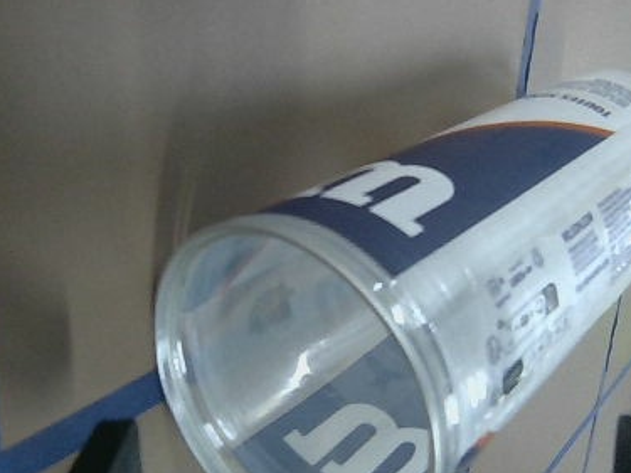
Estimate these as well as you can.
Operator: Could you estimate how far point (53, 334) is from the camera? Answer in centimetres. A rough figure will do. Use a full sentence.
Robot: Measured from the camera, point (53, 334) is 16 centimetres away.
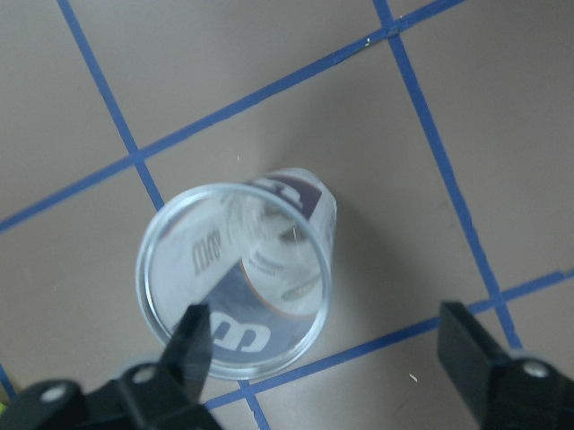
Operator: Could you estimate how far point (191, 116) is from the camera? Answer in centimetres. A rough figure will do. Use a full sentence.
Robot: Measured from the camera, point (191, 116) is 37 centimetres away.
